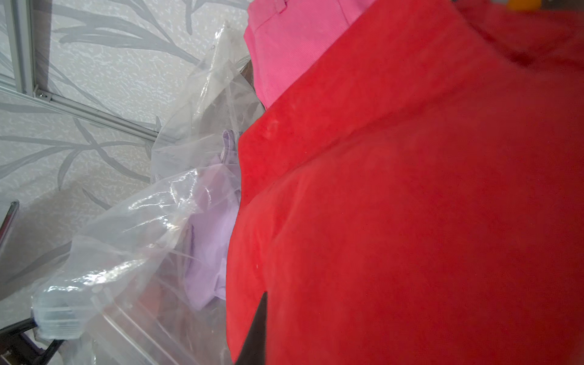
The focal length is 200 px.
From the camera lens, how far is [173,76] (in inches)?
23.17

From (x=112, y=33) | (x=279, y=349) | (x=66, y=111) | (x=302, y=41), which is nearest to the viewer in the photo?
(x=279, y=349)

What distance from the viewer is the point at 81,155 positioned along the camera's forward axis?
0.643 metres

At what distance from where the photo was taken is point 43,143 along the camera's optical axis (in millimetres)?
590

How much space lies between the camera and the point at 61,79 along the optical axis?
56.9 cm

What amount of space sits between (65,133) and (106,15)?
0.396m

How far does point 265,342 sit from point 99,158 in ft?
2.845

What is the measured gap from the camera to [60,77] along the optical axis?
1.850 feet

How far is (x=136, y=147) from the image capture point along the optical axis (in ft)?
2.483

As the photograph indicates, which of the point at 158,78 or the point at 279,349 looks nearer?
the point at 279,349

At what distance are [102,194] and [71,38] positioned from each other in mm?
401

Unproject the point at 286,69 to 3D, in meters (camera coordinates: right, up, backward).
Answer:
(0.002, 0.124, -0.239)

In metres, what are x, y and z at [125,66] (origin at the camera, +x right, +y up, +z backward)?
(-0.428, 0.292, -0.549)

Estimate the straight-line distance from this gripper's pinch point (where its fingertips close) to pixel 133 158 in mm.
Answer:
859

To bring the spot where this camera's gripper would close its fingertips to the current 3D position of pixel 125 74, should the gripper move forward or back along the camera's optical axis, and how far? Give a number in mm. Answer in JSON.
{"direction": "forward", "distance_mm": 476}

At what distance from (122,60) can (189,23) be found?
22.2cm

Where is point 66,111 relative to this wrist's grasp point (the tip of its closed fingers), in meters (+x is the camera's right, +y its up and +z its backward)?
(-0.678, 0.258, -0.539)

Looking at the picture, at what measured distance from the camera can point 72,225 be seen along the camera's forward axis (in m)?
0.592

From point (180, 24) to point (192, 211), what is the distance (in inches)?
17.63

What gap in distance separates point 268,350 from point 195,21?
0.591 metres

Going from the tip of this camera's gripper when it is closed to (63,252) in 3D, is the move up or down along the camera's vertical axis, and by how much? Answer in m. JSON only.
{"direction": "down", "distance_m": 0.127}

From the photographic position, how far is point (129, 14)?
1.455 ft

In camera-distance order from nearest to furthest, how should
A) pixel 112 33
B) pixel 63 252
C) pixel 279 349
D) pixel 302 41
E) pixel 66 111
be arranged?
pixel 279 349 < pixel 302 41 < pixel 112 33 < pixel 63 252 < pixel 66 111

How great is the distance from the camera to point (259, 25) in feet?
0.891

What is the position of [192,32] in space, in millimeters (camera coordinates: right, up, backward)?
(-218, 332, -483)

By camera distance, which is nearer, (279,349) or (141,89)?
(279,349)

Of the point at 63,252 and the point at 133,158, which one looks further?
the point at 133,158
